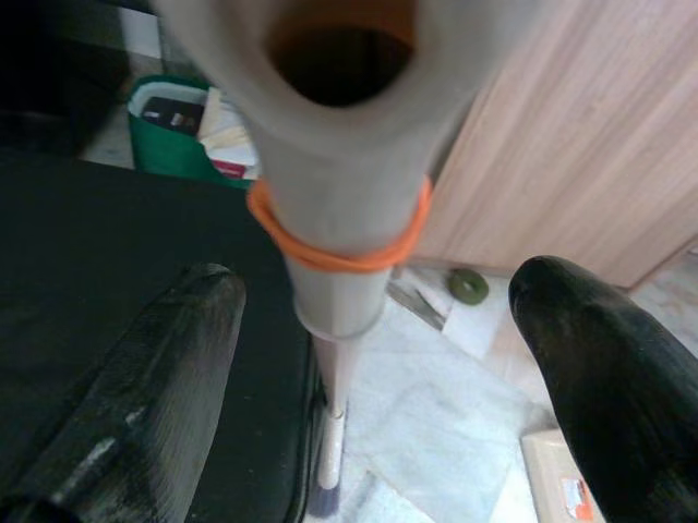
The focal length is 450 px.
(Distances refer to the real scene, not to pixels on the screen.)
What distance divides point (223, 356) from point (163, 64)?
1250 millimetres

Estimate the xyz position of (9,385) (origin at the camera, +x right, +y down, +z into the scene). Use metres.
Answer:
(-0.245, 0.088, 0.315)

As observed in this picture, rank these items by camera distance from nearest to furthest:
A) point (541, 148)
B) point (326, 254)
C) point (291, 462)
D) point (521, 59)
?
1. point (326, 254)
2. point (291, 462)
3. point (521, 59)
4. point (541, 148)

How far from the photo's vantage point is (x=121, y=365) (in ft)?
0.207

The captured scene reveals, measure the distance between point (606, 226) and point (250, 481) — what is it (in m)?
0.834

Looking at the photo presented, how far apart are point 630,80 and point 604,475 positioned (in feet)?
2.417

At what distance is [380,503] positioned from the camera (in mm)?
717

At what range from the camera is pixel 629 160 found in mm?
754

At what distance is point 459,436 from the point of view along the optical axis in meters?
0.818

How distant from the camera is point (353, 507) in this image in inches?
27.82

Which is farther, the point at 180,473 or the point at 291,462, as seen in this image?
the point at 291,462

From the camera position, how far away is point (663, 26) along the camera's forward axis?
0.582 metres

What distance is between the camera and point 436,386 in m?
0.871

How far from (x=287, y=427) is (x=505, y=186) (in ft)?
2.026

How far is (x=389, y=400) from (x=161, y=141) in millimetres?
622

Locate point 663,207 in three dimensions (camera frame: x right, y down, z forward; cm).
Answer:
(58.1, -10.1, 83.6)

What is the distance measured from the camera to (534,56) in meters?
0.611

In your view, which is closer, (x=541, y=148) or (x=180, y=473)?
(x=180, y=473)

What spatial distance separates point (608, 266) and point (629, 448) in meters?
1.055

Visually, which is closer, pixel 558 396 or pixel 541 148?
pixel 558 396

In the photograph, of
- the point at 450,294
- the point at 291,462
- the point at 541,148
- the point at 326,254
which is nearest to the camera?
the point at 326,254

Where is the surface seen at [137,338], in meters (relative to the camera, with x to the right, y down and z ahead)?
(-0.033, 0.012, 0.068)

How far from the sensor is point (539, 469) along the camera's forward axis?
0.798 meters
